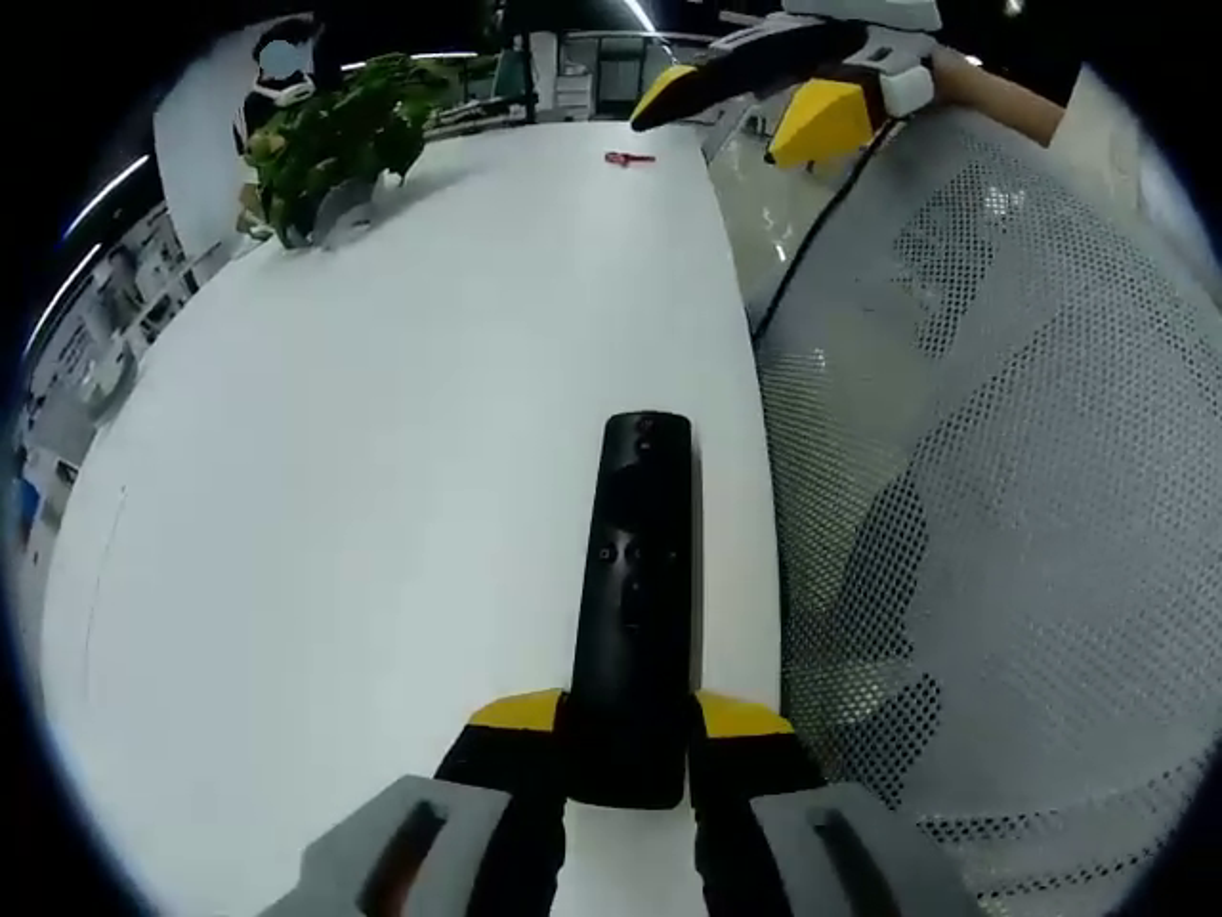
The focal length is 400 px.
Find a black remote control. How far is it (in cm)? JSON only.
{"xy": [625, 707], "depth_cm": 10.6}
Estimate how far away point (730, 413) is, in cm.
19.5
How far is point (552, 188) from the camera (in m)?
0.403
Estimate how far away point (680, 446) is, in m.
0.159
